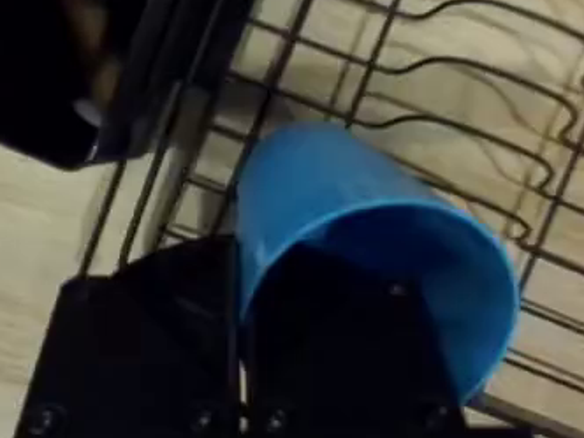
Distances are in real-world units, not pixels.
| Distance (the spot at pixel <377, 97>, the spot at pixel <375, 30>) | 33 mm. |
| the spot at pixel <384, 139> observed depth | 329 mm. |
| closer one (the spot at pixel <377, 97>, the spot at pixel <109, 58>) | The spot at pixel <109, 58>. |
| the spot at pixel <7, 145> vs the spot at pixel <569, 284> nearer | The spot at pixel <7, 145>. |
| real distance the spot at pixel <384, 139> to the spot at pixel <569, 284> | 122 mm. |
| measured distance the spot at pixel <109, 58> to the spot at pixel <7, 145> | 62 mm. |
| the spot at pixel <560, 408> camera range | 355 mm. |
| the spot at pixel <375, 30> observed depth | 323 mm. |
